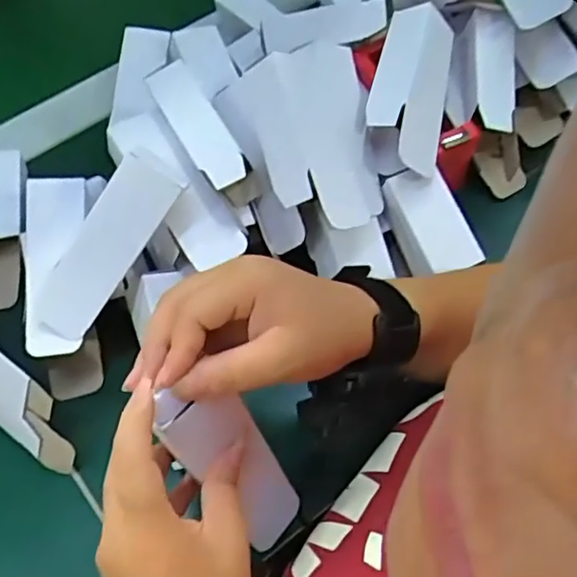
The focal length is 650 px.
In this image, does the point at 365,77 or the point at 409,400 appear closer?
the point at 409,400

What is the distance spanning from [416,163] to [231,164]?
0.448 ft

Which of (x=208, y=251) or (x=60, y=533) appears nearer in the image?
(x=208, y=251)

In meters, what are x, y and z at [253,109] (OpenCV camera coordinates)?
(-0.027, -0.135, 0.495)

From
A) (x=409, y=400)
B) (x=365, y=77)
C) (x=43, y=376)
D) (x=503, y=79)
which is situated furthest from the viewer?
(x=365, y=77)

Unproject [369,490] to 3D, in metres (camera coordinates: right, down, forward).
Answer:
(0.044, 0.110, 0.354)

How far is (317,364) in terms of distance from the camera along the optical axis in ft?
1.046

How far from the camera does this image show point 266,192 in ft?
1.643

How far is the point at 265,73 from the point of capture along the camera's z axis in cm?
46.2

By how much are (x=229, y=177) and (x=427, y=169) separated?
0.485 feet

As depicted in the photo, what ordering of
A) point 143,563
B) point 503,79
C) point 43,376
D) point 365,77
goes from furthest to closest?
point 365,77 > point 503,79 > point 43,376 > point 143,563

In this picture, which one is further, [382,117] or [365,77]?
[365,77]

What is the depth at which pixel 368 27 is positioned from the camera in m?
0.540

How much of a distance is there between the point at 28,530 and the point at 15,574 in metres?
0.033

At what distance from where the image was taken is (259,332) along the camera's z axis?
0.314 meters

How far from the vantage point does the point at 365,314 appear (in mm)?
335

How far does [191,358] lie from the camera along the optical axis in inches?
12.27

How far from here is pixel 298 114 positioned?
0.529 m

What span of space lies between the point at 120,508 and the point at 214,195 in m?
0.236

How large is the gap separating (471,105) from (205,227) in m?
0.233

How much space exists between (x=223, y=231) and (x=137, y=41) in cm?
26.2

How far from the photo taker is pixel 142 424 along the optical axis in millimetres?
298

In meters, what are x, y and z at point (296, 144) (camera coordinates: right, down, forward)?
(0.007, -0.123, 0.556)
